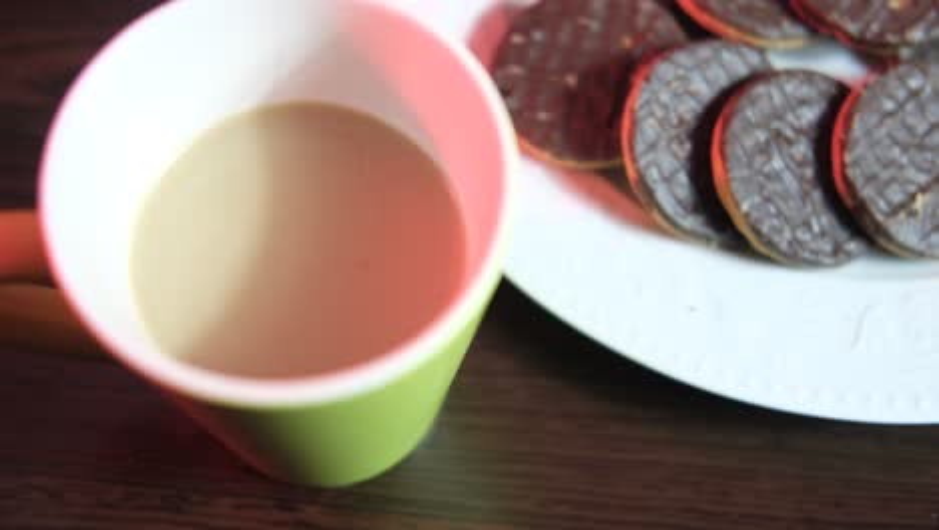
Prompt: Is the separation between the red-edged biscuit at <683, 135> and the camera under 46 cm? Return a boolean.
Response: true

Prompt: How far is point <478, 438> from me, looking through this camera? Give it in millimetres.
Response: 346 mm

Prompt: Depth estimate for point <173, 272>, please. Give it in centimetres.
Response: 30.1 cm

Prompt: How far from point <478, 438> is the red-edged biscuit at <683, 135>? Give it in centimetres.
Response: 9.7 cm

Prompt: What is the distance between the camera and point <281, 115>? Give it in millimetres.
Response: 323 mm

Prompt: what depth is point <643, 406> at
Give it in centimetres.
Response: 34.9 cm

